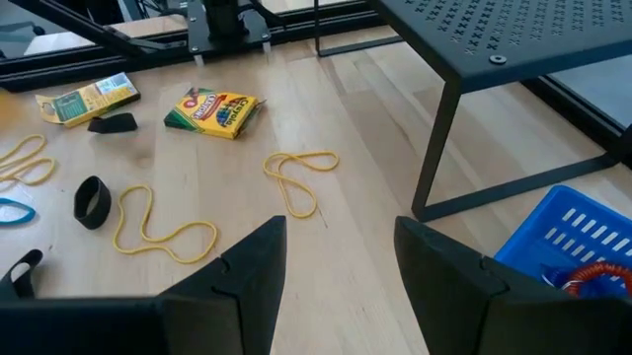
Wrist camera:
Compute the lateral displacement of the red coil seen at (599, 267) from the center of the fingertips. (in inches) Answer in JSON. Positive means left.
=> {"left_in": -7.9}
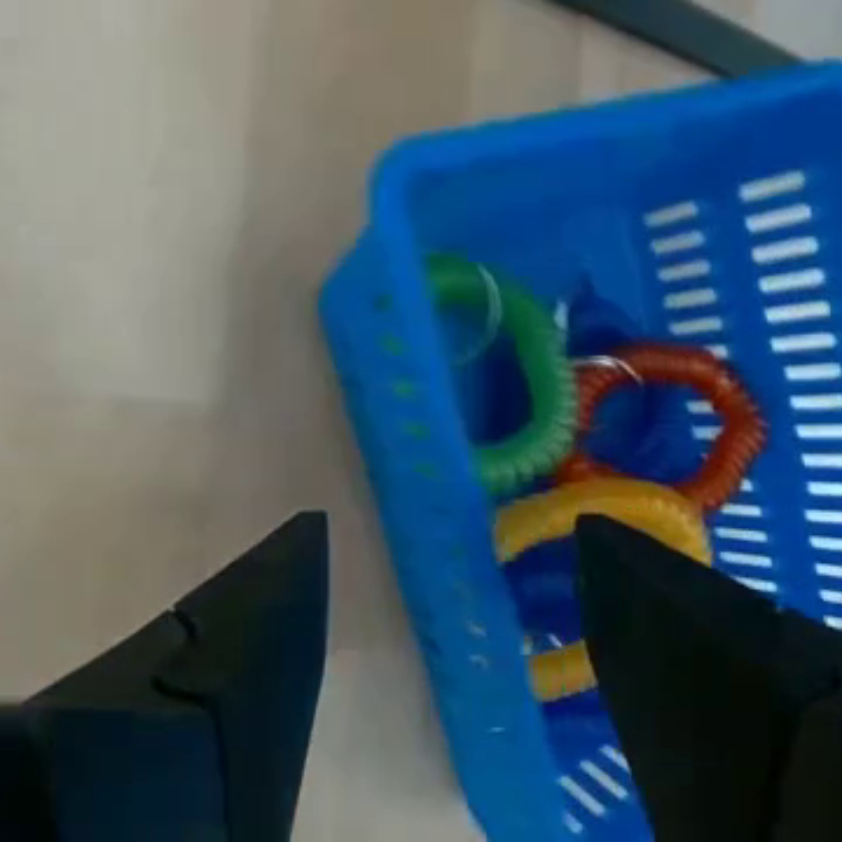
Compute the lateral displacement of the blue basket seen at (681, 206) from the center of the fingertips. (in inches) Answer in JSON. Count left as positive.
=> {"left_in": -2.3}
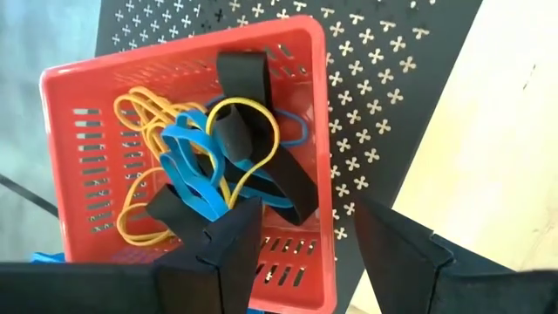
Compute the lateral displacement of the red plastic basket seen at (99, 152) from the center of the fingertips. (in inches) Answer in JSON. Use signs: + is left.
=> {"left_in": 4.6}
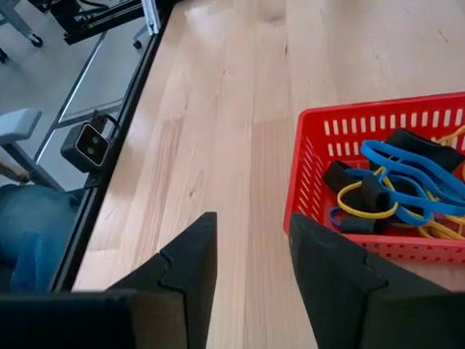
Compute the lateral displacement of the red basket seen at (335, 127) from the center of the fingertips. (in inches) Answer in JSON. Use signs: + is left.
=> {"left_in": -3.1}
